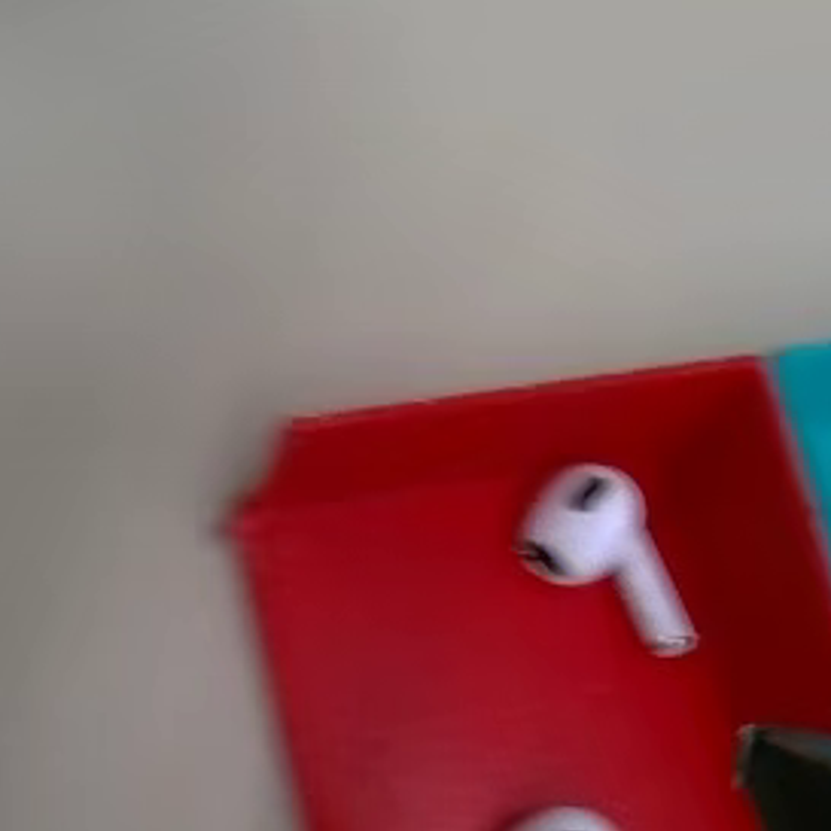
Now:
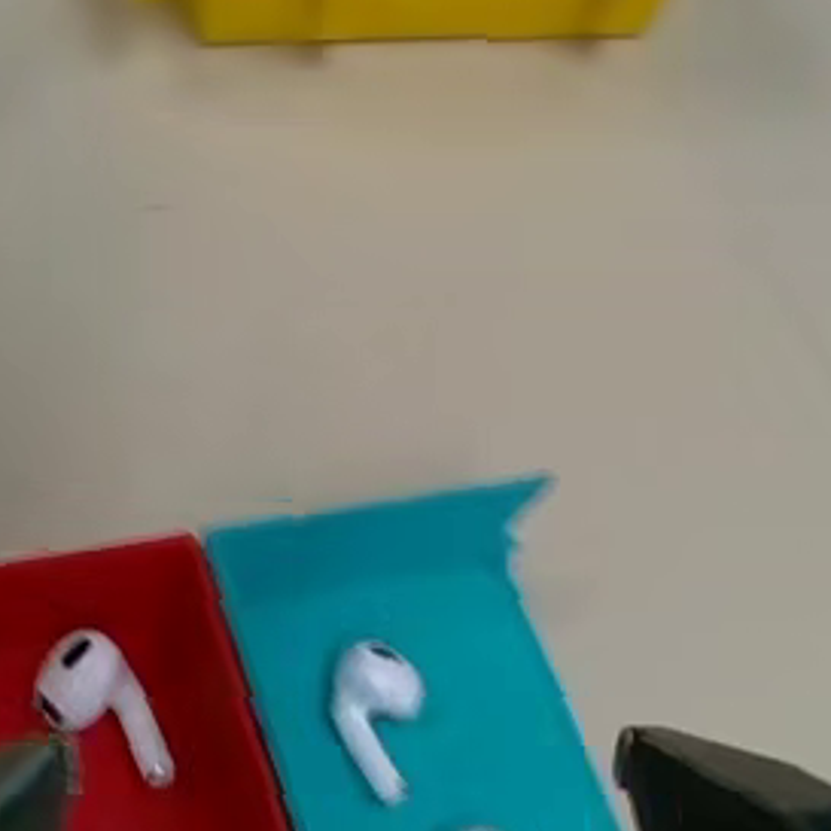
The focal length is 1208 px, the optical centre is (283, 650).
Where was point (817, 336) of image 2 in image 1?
out of view
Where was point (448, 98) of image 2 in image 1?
out of view
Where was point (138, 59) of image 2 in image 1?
out of view
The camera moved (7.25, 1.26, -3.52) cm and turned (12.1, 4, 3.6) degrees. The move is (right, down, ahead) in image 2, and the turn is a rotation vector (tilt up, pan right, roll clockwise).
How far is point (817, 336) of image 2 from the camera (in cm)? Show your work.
Same point in image 1: out of view, so can't triangulate
Depth: about 32.7 cm
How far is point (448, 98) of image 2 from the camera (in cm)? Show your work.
Same point in image 1: out of view, so can't triangulate
Depth: about 33.6 cm
